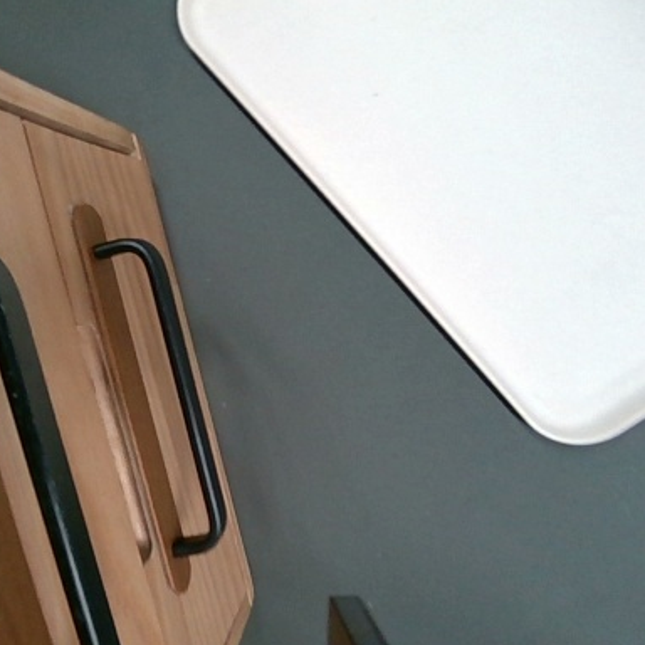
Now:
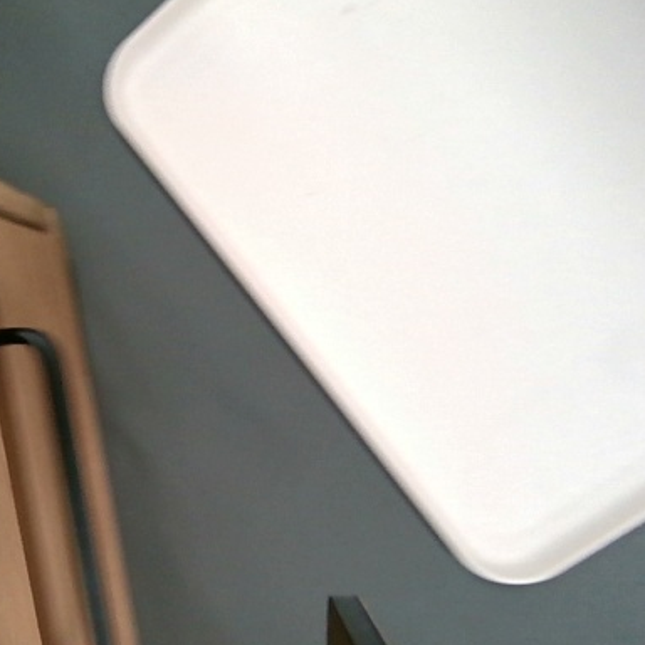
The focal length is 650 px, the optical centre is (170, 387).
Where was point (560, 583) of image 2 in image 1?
[624, 440]
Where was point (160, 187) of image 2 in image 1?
[231, 101]
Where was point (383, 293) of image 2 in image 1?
[447, 181]
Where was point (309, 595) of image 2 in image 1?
[388, 465]
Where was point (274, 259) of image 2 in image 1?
[342, 159]
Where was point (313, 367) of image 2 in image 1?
[382, 257]
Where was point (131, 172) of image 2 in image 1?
[203, 89]
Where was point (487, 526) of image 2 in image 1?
[553, 392]
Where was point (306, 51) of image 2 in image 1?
out of view
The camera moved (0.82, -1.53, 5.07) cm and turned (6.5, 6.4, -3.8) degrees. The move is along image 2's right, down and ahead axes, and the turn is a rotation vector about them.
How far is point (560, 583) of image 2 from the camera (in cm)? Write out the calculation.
Same point in image 1: (624, 440)
Lens distortion: small
Without the rotation = (624, 440) rotated by (-6.5, -6.4, 3.8) degrees = (524, 535)
Shift in y = 535 − 583 = -48 px
Pixels from centre = 535 − 387 = 148 px
Depth = (focal length × move down − pixels from centre × move ahead) ÷ shift = (650 × (-1.53) − 148 × 5.07) ÷ (-48) = (-994.5 − 750.36) ÷ (-48) = -1744.86 ÷ (-48) = 36.4 cm
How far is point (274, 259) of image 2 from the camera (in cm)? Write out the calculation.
Same point in image 1: (342, 159)
Lens distortion: small
Without the rotation = (342, 159) rotated by (-6.5, -6.4, 3.8) degrees = (274, 252)
Shift in y = 252 − 259 = -7 px, too small to triangulate
Depth ≈ 37.4 cm
